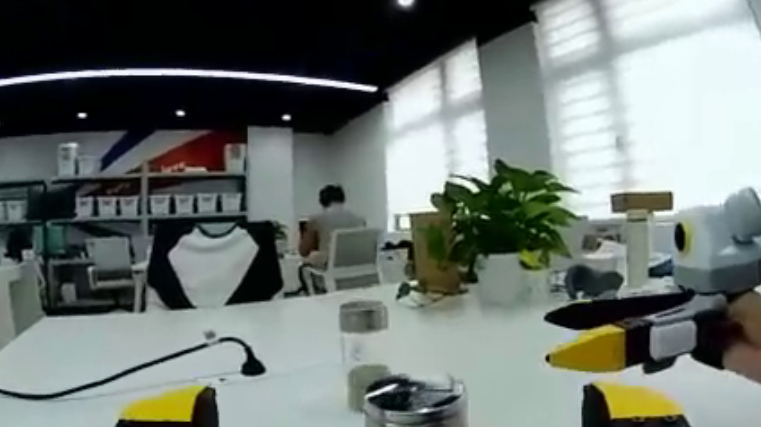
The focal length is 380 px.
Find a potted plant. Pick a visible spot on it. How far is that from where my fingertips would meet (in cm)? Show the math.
Where the fingertips would meet: pixel (395, 370), depth ≈ 12.4 cm
Potted plant: pixel (508, 217), depth ≈ 87.4 cm
Forward = object depth − fingertip depth = 87.4 − 12.4 = 75.0 cm
Right of the fingertips ≈ 25.4 cm
Down from the fingertips ≈ -6.7 cm
Distance = √(forward² + right² + down²) = √(75.0² + 25.4² + (-6.7)²) = 79.5 cm
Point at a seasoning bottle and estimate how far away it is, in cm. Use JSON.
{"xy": [413, 417], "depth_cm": 16.1}
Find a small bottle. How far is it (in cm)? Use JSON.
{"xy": [365, 334], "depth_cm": 39.0}
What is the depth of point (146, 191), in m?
4.024
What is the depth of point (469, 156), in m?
3.348
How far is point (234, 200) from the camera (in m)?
4.698
